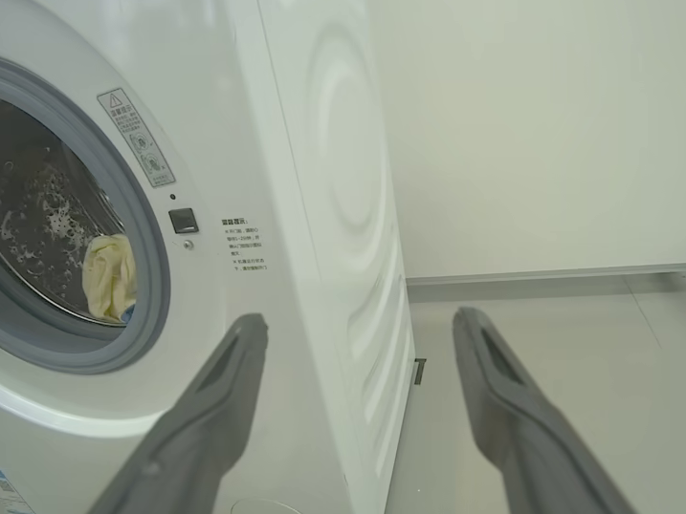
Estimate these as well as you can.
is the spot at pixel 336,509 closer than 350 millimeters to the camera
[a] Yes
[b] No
[b] No
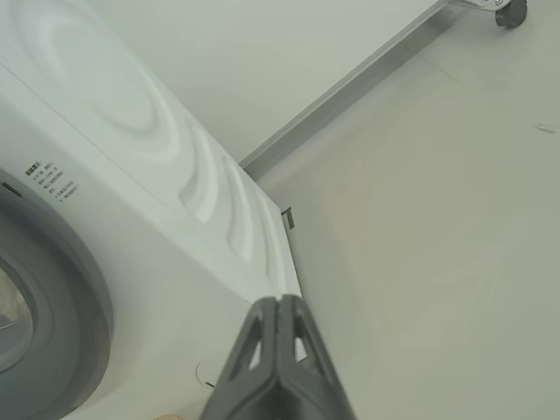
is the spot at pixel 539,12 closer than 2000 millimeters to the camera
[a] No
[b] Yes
[b] Yes
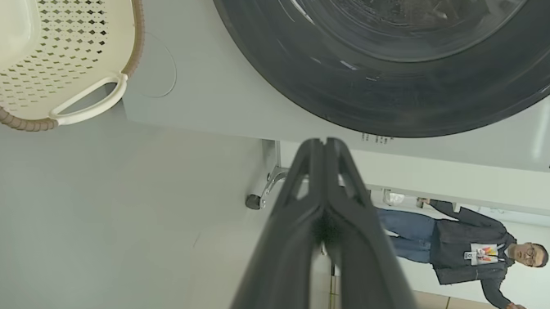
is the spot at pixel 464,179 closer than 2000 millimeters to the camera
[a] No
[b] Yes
[b] Yes
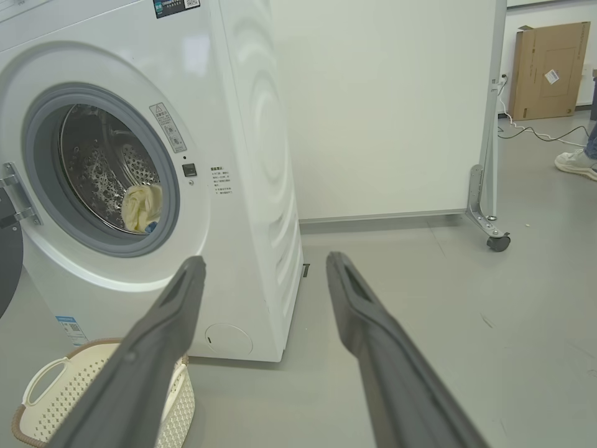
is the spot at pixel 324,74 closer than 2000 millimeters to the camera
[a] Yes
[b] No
[a] Yes
